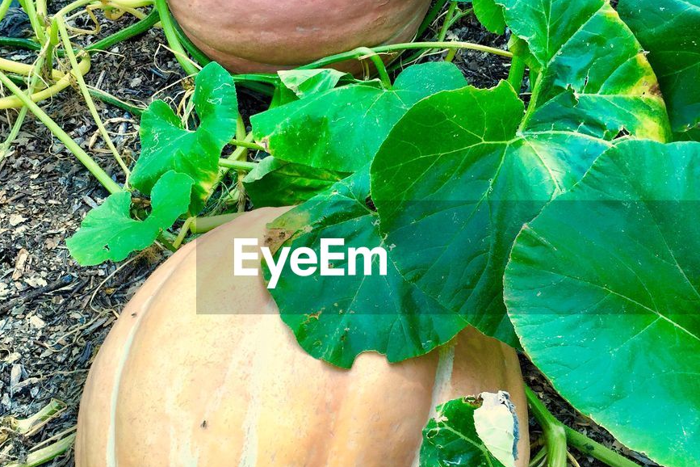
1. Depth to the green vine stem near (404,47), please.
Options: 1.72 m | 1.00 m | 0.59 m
1.72 m
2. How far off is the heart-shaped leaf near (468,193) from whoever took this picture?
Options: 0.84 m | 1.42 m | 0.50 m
1.42 m
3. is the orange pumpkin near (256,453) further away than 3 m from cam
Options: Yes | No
No
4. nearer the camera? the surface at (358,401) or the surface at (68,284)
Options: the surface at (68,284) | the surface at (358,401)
the surface at (358,401)
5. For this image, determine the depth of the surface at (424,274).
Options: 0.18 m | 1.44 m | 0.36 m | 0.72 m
1.44 m
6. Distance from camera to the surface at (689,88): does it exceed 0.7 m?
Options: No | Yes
Yes
